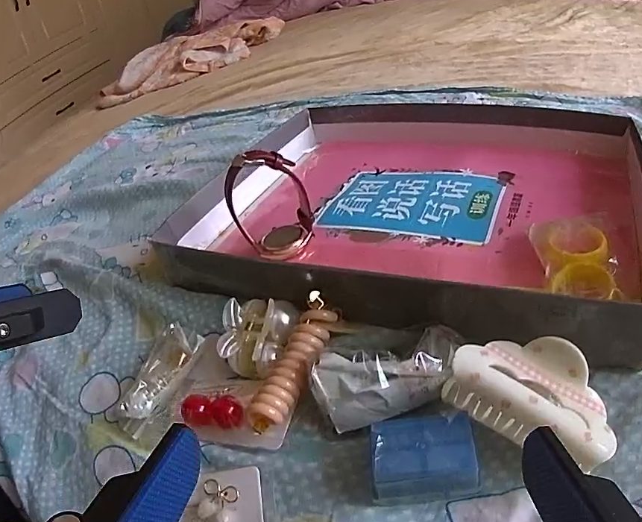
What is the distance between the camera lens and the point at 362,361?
0.640 ft

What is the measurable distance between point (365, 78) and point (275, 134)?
0.269m

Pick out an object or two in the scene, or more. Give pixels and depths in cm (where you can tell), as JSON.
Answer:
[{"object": "small blue box", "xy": [424, 459], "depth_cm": 15.8}, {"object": "earring card", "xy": [215, 511], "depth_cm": 16.8}, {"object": "spiral hair tie", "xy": [290, 377]}]

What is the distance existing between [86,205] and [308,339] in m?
0.416

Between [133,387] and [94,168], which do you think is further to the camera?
[94,168]

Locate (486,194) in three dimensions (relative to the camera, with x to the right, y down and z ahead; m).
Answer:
(0.112, -0.048, 0.298)

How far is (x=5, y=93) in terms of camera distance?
5.755 feet

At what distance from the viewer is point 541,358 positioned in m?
0.168

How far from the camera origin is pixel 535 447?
96mm

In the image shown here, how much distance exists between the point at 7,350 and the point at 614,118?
1.782 ft

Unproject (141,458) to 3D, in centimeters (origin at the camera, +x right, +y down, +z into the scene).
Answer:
(-9.8, 10.2, 21.5)

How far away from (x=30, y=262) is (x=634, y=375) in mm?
534

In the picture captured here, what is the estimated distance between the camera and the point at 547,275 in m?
0.214

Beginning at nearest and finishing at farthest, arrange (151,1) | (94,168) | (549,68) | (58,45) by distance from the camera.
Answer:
(549,68), (94,168), (58,45), (151,1)

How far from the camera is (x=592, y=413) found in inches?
5.91

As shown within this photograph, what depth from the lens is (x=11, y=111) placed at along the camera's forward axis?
1.810 metres

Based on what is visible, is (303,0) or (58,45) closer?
(303,0)

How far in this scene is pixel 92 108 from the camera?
3.899 feet
